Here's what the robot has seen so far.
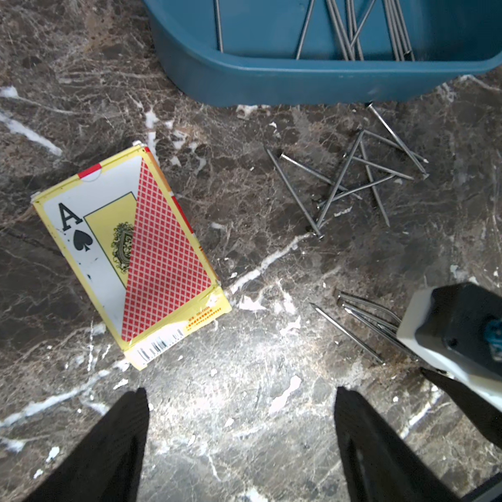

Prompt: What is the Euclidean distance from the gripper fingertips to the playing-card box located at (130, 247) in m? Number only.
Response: 0.103

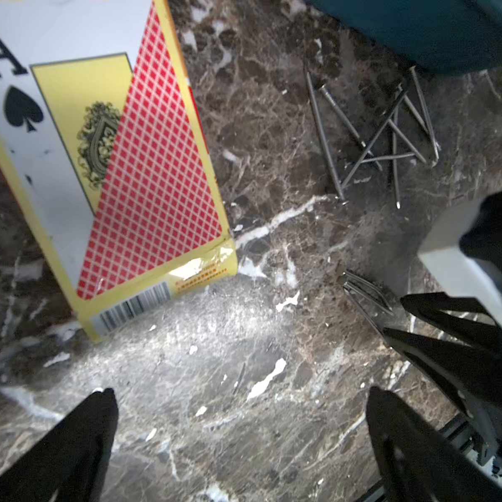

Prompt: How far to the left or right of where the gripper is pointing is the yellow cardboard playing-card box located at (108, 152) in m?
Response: left 0.045

